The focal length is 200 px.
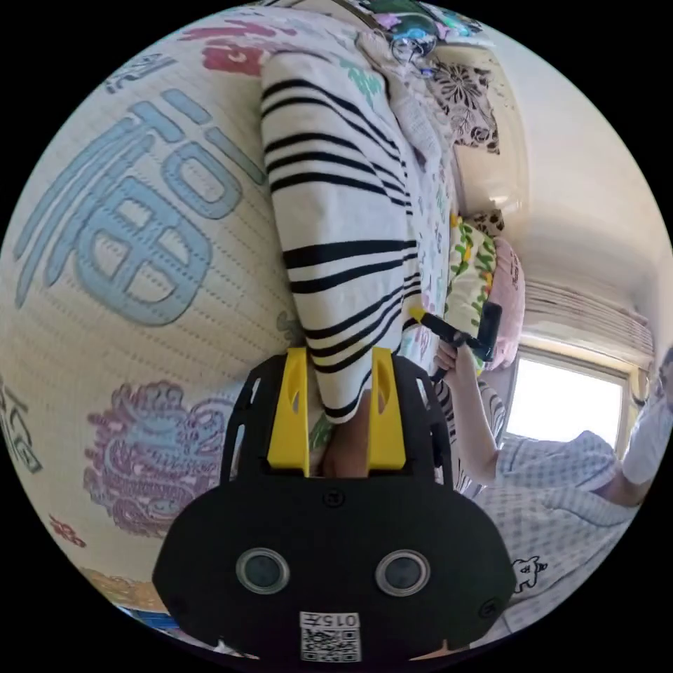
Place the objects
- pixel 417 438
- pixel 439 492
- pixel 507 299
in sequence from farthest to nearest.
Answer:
pixel 507 299 → pixel 417 438 → pixel 439 492

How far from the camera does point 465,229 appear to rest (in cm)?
82.3

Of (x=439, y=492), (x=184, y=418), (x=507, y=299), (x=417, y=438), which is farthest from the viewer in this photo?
(x=507, y=299)

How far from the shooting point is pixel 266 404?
0.260 ft

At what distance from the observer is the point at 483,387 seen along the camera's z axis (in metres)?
0.825

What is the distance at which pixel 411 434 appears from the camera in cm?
6.8

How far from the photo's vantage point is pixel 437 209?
50.6 centimetres

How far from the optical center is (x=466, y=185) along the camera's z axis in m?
0.936

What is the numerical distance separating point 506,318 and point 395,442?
116.1cm

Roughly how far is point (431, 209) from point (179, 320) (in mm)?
636

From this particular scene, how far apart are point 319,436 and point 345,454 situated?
4.2 cm

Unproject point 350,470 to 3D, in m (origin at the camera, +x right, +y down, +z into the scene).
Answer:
(0.014, 0.153, 0.208)

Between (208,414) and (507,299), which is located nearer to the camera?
(208,414)

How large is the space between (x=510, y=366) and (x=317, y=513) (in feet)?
5.192

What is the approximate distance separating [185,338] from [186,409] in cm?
4.2

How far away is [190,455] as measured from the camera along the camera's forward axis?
9.3cm

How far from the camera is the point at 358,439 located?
21.8 cm

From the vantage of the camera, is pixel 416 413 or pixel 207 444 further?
pixel 207 444

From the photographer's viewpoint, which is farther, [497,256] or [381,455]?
[497,256]

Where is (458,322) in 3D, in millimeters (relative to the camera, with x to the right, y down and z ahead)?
(552, -94, 815)

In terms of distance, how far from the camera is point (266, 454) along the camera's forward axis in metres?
0.062

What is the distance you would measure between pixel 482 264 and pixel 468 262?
0.159m

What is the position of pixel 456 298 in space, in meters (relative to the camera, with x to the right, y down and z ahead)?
(0.553, -0.212, 0.823)
